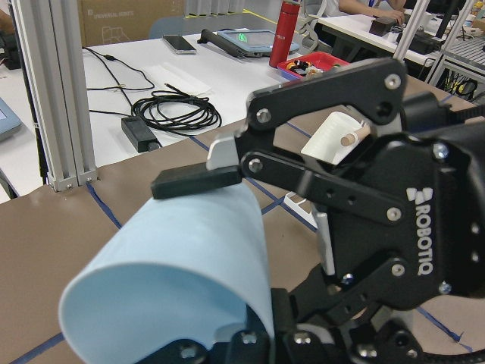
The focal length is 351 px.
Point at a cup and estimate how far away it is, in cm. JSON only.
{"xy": [183, 258], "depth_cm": 11.8}
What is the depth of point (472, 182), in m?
0.130
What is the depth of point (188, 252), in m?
0.122
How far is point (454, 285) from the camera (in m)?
0.151
